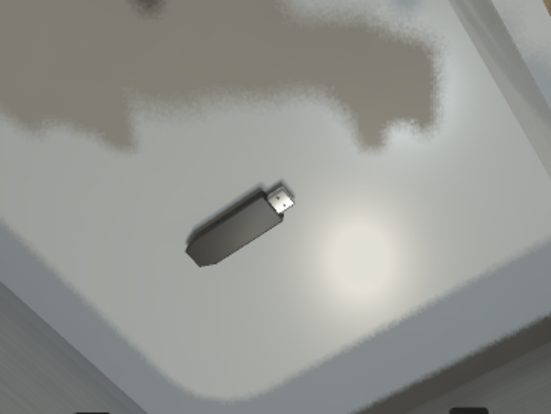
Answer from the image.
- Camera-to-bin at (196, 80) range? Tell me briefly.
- Depth: 192 millimetres.
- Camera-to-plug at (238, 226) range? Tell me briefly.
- Depth: 211 millimetres.
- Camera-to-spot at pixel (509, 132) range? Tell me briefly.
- Depth: 190 millimetres.
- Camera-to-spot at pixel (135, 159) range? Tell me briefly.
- Depth: 208 millimetres.
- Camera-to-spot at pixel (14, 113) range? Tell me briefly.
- Depth: 204 millimetres.
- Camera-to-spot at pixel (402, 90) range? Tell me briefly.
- Depth: 187 millimetres.
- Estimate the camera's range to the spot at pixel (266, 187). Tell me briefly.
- Close to 208 millimetres.
